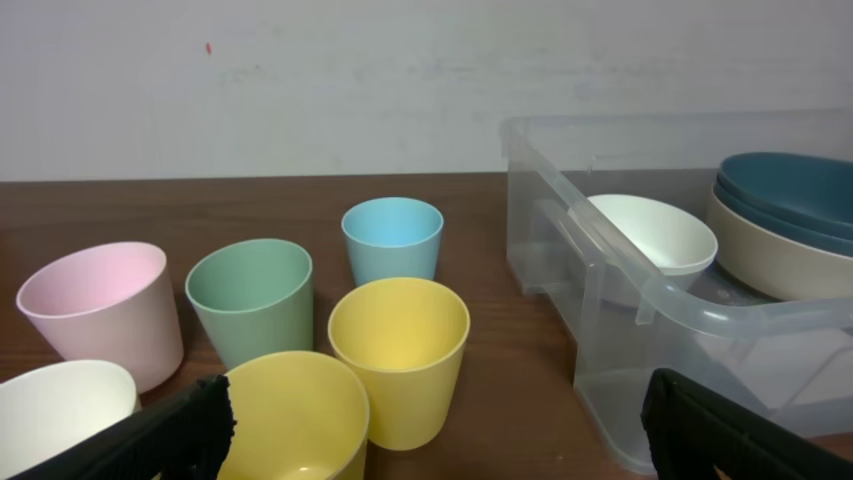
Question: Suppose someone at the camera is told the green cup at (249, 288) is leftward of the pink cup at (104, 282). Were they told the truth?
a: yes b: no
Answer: b

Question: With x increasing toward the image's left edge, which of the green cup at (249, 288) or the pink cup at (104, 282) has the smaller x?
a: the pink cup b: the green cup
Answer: b

